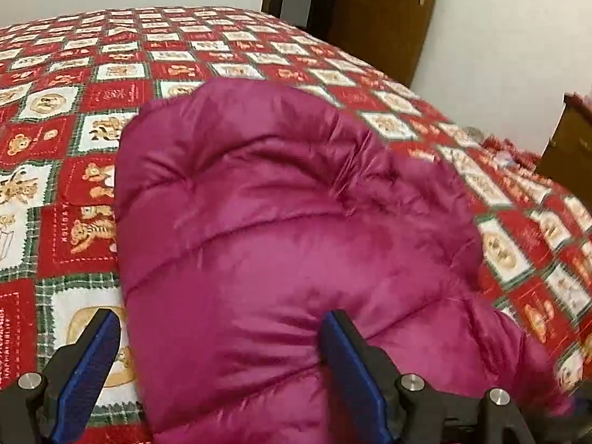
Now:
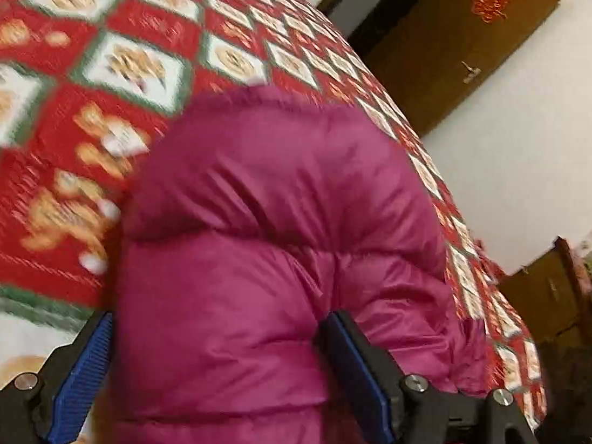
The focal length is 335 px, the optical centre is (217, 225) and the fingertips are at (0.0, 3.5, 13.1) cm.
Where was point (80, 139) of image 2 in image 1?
[89, 186]
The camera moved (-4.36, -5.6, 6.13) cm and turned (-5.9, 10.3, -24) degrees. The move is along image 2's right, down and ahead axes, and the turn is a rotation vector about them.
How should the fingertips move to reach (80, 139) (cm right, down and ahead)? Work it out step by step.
Match in image 1: (89, 186)
Lens distortion: significant, but it mostly cancels in the depth
Corrected for the turn = (89, 186) rotated by (5.9, -10.3, 24) degrees = (50, 78)
Parallax in y = 78 - 139 = -61 px
Pixels from centre = 78 - 225 = -147 px
Depth = (focal length × move down - pixels from centre × move ahead) / parallax = (335 × (-5.6) - (-147) × 6.13) / (-61) = (-1876 - (-901.11)) / (-61) = -974.89 / (-61) = 16.0 cm
Right of the camera ≈ -7.1 cm
Down from the camera ≈ -4.5 cm
Offset = (right, down, depth) - fingertips = (-7.1, -4.5, 16.0) - (0.0, 3.5, 13.1) = (-7.1, -8.0, 2.9) cm
If I closed now, would that point be between the fingertips? no
